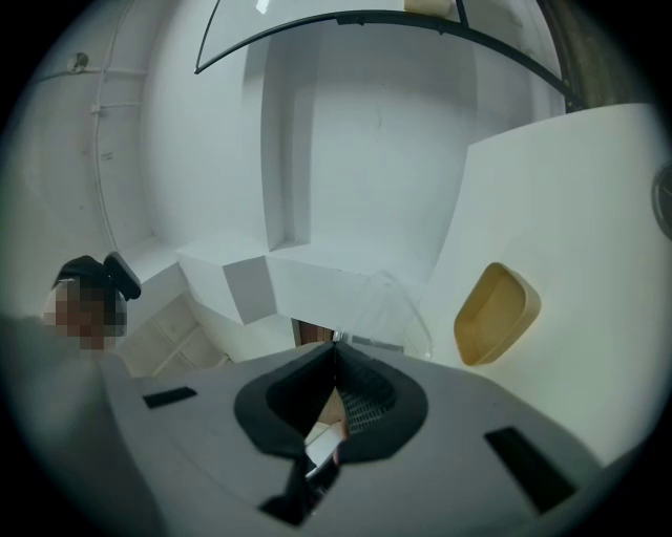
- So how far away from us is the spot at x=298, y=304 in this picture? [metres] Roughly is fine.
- It's roughly 0.80 m from the lens.
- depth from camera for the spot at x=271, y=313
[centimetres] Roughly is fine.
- Roughly 87 cm from the viewpoint.
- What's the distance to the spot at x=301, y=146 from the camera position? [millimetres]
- Depth: 594 mm.
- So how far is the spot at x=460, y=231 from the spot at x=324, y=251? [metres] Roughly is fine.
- Roughly 0.55 m in a straight line.
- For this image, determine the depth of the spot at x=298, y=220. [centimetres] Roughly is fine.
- 77 cm or so.
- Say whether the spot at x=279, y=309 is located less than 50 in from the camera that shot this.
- yep
